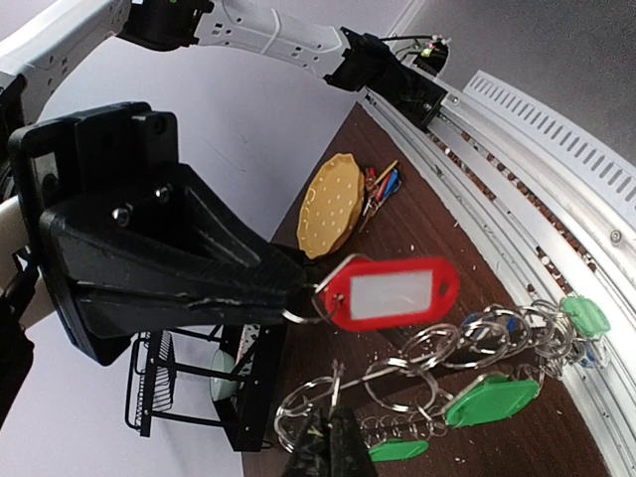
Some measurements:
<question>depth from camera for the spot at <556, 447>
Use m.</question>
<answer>0.187 m</answer>
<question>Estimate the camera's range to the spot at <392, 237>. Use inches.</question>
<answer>17.4 in</answer>
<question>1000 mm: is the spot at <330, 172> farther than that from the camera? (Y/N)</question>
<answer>N</answer>
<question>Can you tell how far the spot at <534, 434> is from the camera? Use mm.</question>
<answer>207 mm</answer>
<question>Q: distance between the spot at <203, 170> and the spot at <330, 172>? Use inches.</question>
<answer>12.9 in</answer>
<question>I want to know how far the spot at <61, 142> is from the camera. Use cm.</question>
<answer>8.5 cm</answer>
